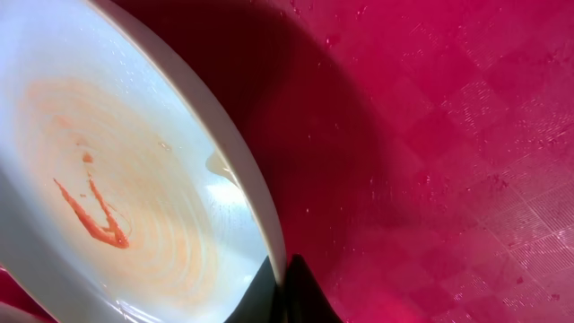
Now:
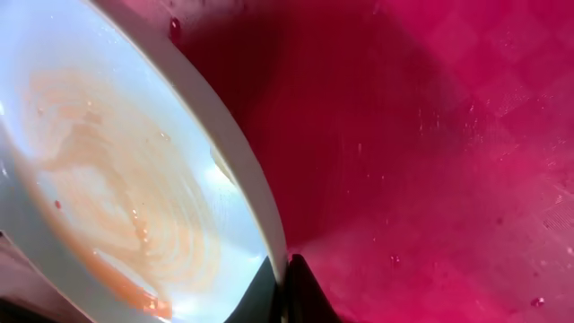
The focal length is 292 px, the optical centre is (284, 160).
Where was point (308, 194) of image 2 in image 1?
hidden
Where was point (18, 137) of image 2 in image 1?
out of view
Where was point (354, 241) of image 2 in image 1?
hidden
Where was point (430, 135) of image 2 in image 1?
[387, 201]
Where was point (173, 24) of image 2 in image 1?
hidden
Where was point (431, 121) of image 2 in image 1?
[388, 187]
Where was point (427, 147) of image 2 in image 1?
[384, 214]
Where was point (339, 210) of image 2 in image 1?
hidden
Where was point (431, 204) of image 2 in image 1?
[390, 272]
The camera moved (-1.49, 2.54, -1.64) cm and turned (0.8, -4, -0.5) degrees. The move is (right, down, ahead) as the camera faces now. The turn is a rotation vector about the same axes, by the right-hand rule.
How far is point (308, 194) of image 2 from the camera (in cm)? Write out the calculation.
Match in image 1: hidden, so can't triangulate
Estimated depth ≈ 14.3 cm
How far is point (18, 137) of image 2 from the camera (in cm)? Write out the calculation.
Match in image 1: out of view, so can't triangulate
Estimated depth ≈ 13.3 cm
